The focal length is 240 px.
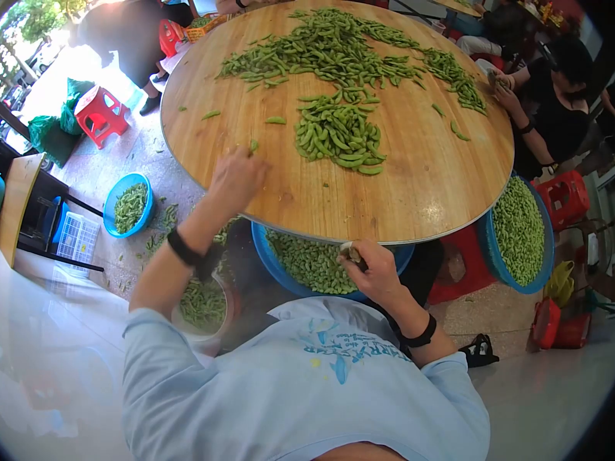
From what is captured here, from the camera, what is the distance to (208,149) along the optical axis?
0.462 m

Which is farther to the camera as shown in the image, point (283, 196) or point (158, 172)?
point (158, 172)

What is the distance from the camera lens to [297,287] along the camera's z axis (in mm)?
551

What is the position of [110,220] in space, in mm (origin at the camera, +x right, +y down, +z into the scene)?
(-1204, -53, 1079)

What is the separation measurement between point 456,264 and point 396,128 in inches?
39.52

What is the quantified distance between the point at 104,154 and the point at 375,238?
2.155 meters

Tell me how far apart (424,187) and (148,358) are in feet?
1.750

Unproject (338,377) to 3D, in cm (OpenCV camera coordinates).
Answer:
(3.9, 16.7, 23.0)

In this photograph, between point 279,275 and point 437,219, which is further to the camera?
point 279,275

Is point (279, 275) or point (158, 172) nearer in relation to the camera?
point (279, 275)

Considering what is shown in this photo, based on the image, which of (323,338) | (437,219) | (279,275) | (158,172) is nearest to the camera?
(323,338)

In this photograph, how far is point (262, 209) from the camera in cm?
42.6

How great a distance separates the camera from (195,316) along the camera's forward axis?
895 millimetres

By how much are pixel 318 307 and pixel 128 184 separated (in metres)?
1.545

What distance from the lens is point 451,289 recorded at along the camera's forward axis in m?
0.939

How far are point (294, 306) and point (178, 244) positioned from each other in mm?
249

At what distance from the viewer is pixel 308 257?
23.08 inches

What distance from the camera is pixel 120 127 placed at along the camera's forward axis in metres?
1.384

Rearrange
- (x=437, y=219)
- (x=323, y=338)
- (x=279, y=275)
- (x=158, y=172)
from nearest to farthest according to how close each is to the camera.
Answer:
(x=323, y=338) → (x=437, y=219) → (x=279, y=275) → (x=158, y=172)

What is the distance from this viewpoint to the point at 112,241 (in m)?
1.198

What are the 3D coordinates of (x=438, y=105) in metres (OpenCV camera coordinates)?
(0.358, -0.326, 0.496)

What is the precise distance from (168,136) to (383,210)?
1.717 feet

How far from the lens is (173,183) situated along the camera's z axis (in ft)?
4.209
